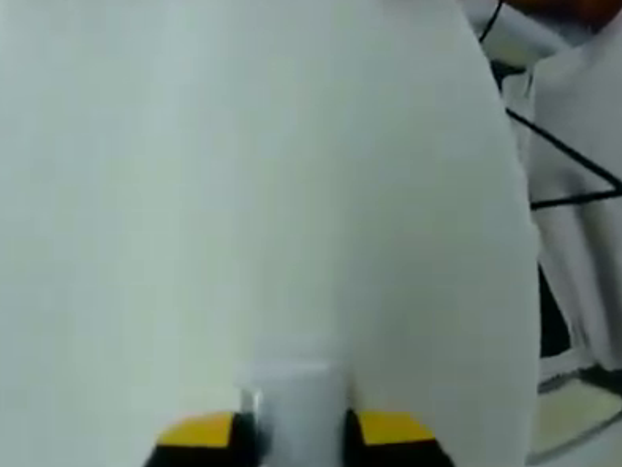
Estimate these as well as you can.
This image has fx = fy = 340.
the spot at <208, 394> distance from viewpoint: 0.12 m
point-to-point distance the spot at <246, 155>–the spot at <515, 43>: 0.41 m
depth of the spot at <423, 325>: 0.14 m
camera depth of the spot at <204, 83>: 0.16 m
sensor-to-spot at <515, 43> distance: 0.33 m
